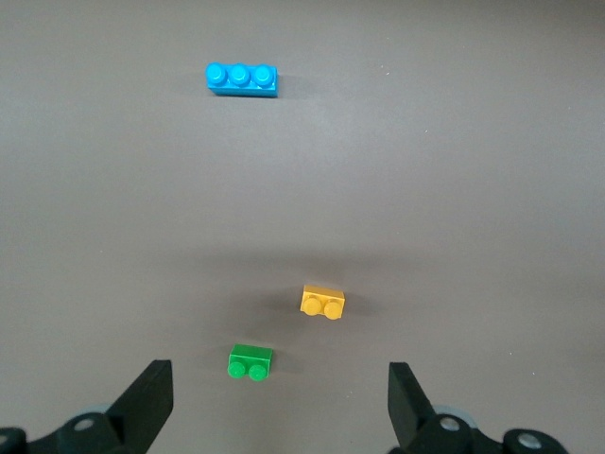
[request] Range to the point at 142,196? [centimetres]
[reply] ~55.9 centimetres
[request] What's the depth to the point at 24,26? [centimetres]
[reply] ~52.3 centimetres
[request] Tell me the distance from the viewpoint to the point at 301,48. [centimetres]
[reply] ~52.9 centimetres
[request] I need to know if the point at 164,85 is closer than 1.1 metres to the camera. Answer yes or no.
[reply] Yes
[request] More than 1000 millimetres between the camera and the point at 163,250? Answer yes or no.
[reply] No
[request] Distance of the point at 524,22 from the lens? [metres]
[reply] ~0.522 metres
